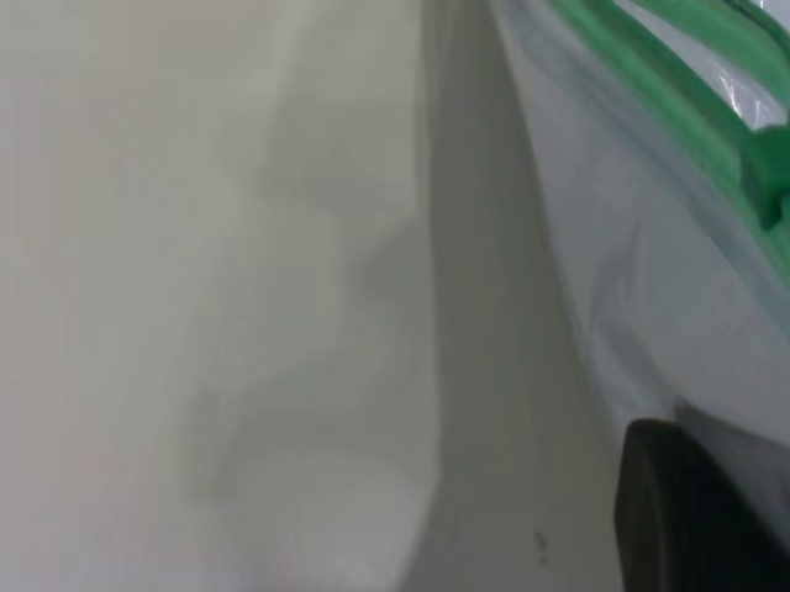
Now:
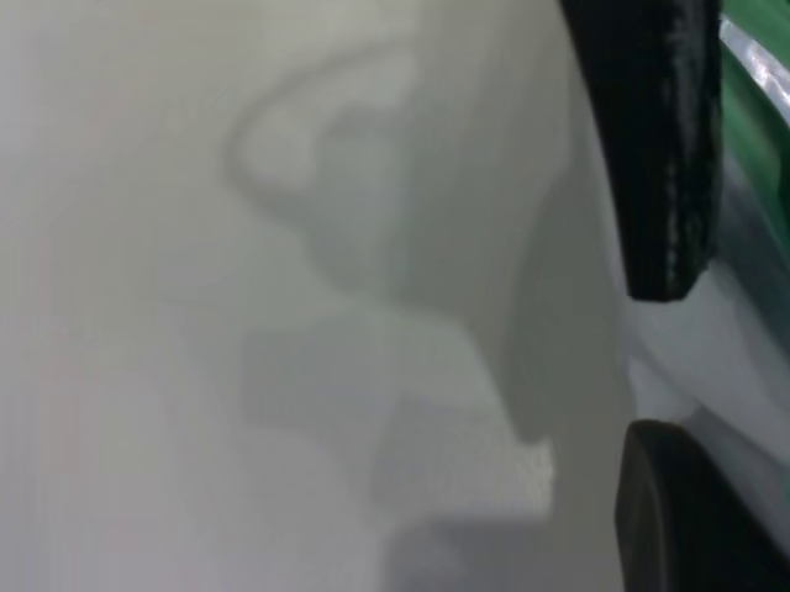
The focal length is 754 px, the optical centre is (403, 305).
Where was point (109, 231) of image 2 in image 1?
[106, 108]
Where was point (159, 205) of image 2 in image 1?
[165, 102]
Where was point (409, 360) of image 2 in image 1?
[366, 316]
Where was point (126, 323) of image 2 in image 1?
[96, 197]
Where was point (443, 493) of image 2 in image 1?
[365, 444]
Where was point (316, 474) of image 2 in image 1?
[245, 393]
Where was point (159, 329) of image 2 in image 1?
[128, 214]
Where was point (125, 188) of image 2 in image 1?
[136, 75]
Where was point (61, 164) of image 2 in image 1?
[78, 33]
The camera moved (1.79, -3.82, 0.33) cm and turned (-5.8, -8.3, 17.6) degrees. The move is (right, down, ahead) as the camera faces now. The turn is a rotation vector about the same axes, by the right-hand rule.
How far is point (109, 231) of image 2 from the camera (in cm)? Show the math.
Match in image 1: (106, 108)
Lens distortion: small
Corrected for the turn = (106, 108) rotated by (5.8, 8.3, -17.6) degrees = (164, 119)
Disparity in y = 119 − 231 = -112 px
Pixels from centre = 119 − 305 = -186 px
Depth = (focal length × move down − pixels from centre × move ahead) / disparity = (754 × (-3.82) − (-186) × 0.33) / (-112) = (-2880.28 − (-61.38)) / (-112) = -2818.9 / (-112) = 25.2 cm
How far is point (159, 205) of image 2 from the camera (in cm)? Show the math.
Match in image 1: (165, 102)
Lens distortion: small
Corrected for the turn = (165, 102) rotated by (5.8, 8.3, -17.6) degrees = (214, 94)
Disparity in y = 94 − 205 = -111 px
Pixels from centre = 94 − 305 = -211 px
Depth = (focal length × move down − pixels from centre × move ahead) / disparity = (754 × (-3.82) − (-211) × 0.33) / (-111) = (-2880.28 − (-69.63)) / (-111) = -2810.65 / (-111) = 25.3 cm
